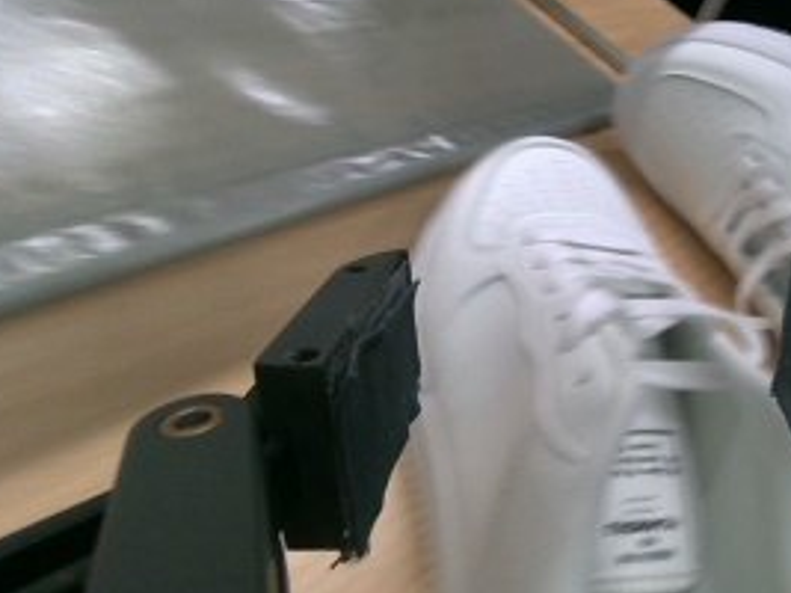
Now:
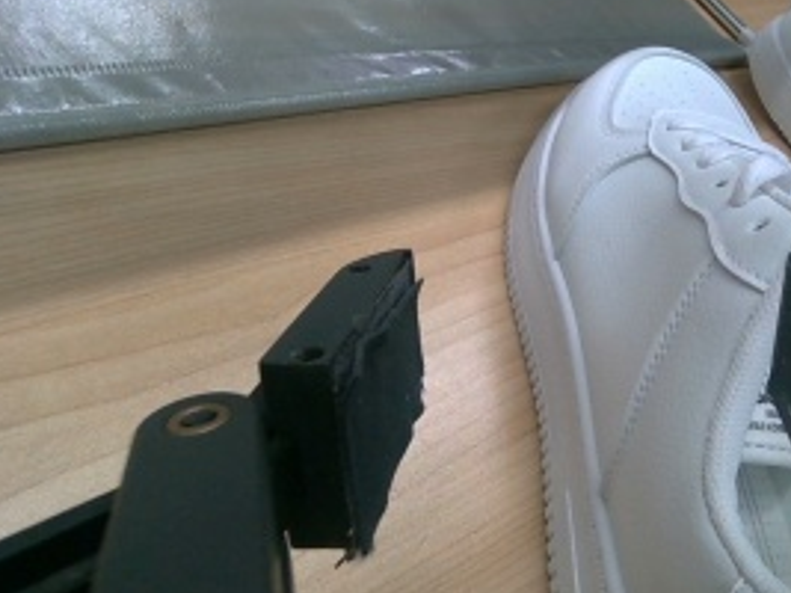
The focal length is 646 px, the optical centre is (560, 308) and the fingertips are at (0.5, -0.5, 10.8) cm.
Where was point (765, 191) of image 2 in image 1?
[597, 329]
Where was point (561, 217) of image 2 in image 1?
[432, 347]
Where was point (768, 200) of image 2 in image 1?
[595, 344]
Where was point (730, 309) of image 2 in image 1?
[554, 479]
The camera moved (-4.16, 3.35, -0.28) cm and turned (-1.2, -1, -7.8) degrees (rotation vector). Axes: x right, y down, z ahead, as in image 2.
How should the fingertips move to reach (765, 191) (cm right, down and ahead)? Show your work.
Match in image 1: (597, 329)
Lens distortion: small
Without the rotation = (597, 329) rotated by (1.2, 1, 7.8) degrees = (606, 321)
Parallax in x = 606 - 765 = -159 px
Pixels from centre = 606 - 560 = 46 px
Depth = (focal length × move right - pixels from centre × move ahead) / parallax = (646 × (-4.16) - 46 × (-0.28)) / (-159) = (-2687.36 - (-12.88)) / (-159) = -2674.48 / (-159) = 16.8 cm
Right of the camera = (x - centre x) × depth / focal length = (765 - 560) × 16.8 / 646 = 5.3 cm
Down from the camera = (y - centre y) × depth / focal length = (191 - 308) × 16.8 / 646 = -3.0 cm
From the fingertips = (right, down, depth) - fingertips = (5.3, -3.0, 16.8) - (0.5, -0.5, 10.8) = (4.8, -2.5, 6.0) cm
Between the fingers? no
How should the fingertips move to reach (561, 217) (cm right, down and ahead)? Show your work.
Match in image 1: (432, 347)
Lens distortion: small
Without the rotation = (432, 347) rotated by (1.2, 1, 7.8) degrees = (441, 316)
Parallax in x = 441 - 561 = -120 px
Pixels from centre = 441 - 560 = -119 px
Depth = (focal length × move right - pixels from centre × move ahead) / parallax = (646 × (-4.16) - (-119) × (-0.28)) / (-120) = (-2687.36 - 33.32) / (-120) = -2720.68 / (-120) = 22.7 cm
Right of the camera = (x - centre x) × depth / focal length = (561 - 560) × 22.7 / 646 = 0.0 cm
Down from the camera = (y - centre y) × depth / focal length = (217 - 308) × 22.7 / 646 = -3.2 cm
From the fingertips = (right, down, depth) - fingertips = (0.0, -3.2, 22.7) - (0.5, -0.5, 10.8) = (-0.5, -2.7, 11.9) cm
Between the fingers? no
